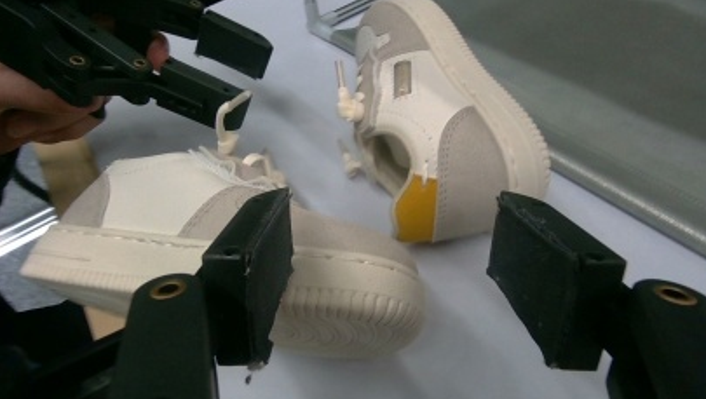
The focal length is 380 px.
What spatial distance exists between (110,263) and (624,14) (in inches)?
15.10

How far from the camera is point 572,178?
207mm

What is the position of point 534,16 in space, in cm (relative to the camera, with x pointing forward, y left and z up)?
(31.3, -15.1, 15.2)

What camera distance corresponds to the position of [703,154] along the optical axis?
207mm

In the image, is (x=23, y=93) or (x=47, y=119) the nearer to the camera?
(x=23, y=93)

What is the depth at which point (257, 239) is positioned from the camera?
0.074 m

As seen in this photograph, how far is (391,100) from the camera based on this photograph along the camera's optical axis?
0.175 m

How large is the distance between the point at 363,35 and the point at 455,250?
0.137m

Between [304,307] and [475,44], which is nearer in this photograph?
[304,307]

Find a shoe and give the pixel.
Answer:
(203,246)

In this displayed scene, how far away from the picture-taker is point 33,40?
0.148m

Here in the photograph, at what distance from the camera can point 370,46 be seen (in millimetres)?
211

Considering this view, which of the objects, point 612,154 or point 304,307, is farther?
point 612,154

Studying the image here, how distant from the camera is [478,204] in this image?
159 millimetres

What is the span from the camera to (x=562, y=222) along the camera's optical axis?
3.19 inches

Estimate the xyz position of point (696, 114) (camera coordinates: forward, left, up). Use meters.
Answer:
(0.225, -0.207, 0.051)

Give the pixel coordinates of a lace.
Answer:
(227, 143)

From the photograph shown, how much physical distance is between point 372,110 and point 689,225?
0.159 metres

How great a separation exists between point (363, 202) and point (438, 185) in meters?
0.067
